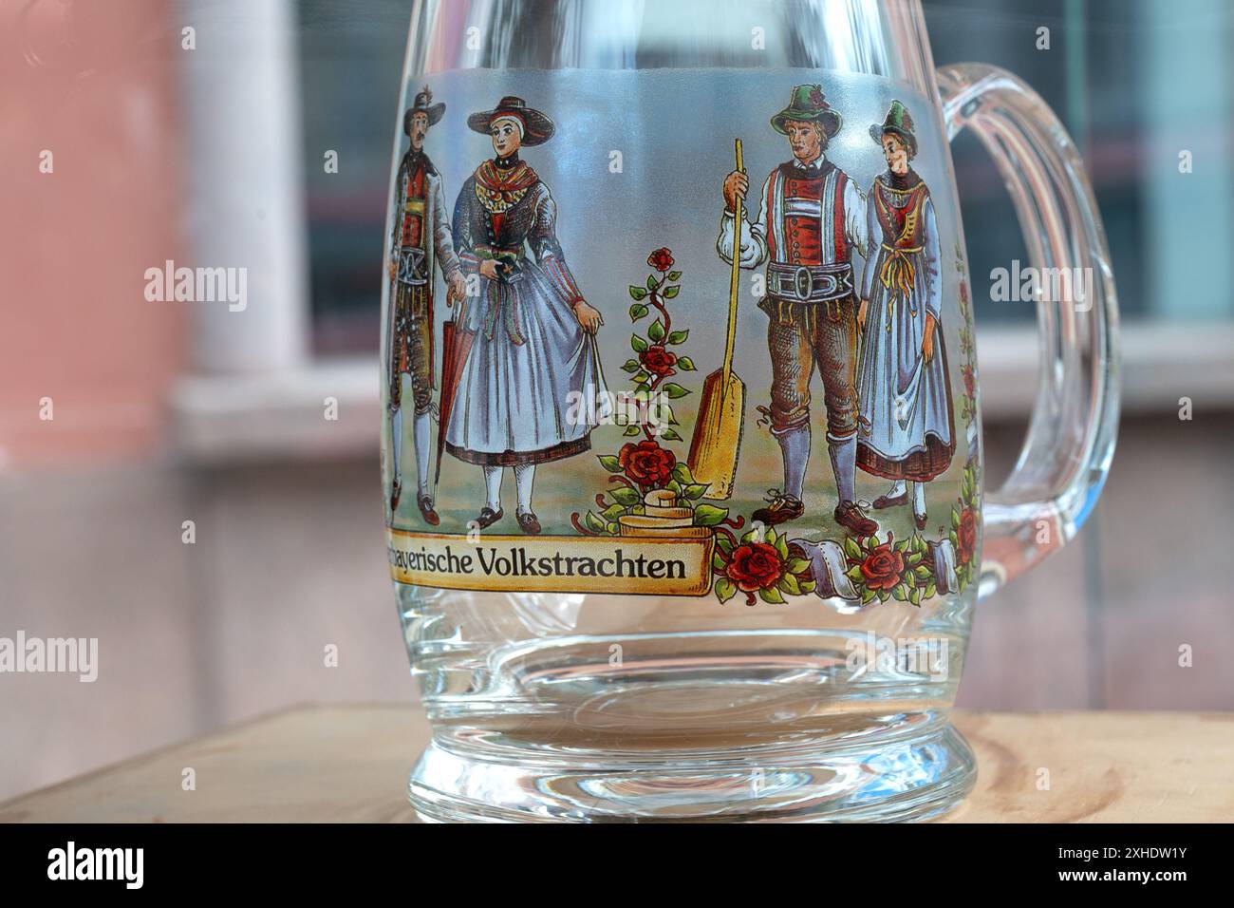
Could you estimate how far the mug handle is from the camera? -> Estimated at 0.352 metres.
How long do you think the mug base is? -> About 0.076 metres.
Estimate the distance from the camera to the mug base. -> It's about 0.296 metres away.
